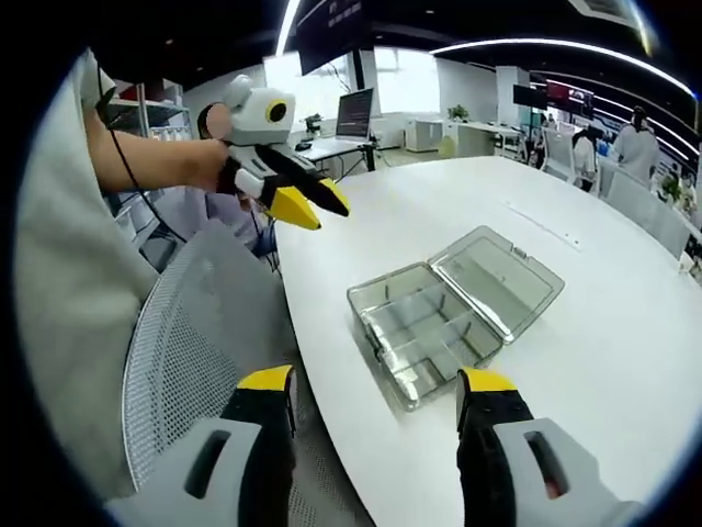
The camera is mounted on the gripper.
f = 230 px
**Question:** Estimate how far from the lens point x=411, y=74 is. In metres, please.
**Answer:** 3.514 metres

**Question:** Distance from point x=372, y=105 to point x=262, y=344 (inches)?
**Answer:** 35.0 inches

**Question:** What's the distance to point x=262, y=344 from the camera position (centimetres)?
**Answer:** 27.0 centimetres

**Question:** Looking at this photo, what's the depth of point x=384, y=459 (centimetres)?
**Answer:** 16.4 centimetres

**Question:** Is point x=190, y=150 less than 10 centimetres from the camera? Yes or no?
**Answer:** No

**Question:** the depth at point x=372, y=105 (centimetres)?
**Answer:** 74.8 centimetres

